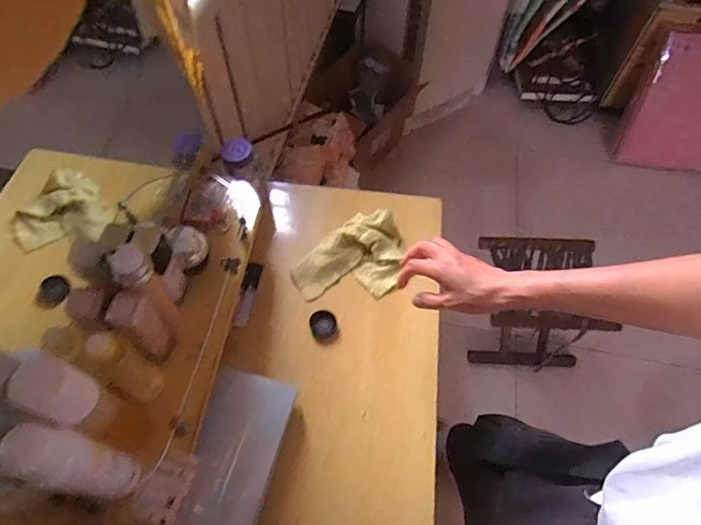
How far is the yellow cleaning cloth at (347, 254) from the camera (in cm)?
70.4
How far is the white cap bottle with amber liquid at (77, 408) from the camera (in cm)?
41.1
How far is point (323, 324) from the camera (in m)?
0.661
